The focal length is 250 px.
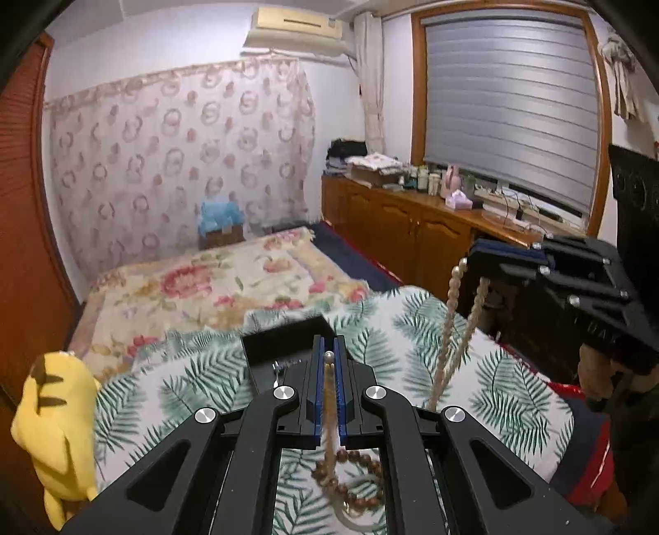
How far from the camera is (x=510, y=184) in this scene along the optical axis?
1.28 metres

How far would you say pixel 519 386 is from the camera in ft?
1.01

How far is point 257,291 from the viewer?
102.8 cm

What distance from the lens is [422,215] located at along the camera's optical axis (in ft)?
4.80

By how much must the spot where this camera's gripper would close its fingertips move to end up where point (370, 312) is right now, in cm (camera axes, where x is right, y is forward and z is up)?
(7.8, 34.6, -2.7)

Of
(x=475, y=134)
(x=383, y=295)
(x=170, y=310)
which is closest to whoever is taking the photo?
(x=383, y=295)

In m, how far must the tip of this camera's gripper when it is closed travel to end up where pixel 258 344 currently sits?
0.25

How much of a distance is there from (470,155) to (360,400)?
6.352 feet

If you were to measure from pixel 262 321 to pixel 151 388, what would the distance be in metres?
0.45

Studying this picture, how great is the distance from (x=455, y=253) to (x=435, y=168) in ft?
2.89

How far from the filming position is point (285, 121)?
1.81m

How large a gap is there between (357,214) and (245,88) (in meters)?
1.43

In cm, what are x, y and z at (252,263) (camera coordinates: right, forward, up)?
(-38.7, 123.8, 8.6)

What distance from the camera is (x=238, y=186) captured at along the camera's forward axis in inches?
75.25

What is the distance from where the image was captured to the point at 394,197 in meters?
1.62

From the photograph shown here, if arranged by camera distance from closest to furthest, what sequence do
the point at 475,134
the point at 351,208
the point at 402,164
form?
the point at 475,134, the point at 402,164, the point at 351,208

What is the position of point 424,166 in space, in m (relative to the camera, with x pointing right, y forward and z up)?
(0.769, 1.793, 0.918)

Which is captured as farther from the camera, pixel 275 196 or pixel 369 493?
pixel 275 196

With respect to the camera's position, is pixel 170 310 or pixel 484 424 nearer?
pixel 484 424

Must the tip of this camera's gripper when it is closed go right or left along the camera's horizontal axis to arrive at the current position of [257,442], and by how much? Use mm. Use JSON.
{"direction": "left", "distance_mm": 19}

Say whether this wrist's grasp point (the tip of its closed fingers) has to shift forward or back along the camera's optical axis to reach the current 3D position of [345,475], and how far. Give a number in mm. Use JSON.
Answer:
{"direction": "forward", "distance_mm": 94}

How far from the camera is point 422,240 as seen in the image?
150.8cm

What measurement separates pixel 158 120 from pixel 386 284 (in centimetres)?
195.5

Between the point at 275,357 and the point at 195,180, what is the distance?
1879mm

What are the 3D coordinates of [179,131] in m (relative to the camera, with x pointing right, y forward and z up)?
(-1.133, 1.428, 1.125)

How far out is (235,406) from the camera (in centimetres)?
29.7

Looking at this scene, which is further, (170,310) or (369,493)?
(170,310)
